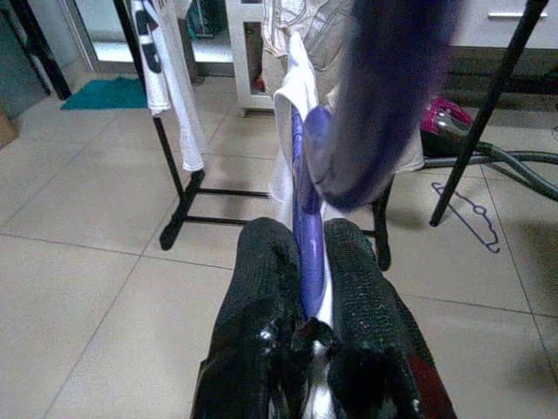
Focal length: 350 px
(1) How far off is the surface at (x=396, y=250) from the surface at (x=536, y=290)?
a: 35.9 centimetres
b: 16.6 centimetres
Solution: a
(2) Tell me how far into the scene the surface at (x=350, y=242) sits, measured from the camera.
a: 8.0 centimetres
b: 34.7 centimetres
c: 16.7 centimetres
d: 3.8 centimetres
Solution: a
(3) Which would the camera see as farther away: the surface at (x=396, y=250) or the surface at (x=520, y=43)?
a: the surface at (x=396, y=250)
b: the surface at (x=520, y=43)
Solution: a
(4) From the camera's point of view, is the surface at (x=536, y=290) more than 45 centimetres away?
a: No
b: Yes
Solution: b
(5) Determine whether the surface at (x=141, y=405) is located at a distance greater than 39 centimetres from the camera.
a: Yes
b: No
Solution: a
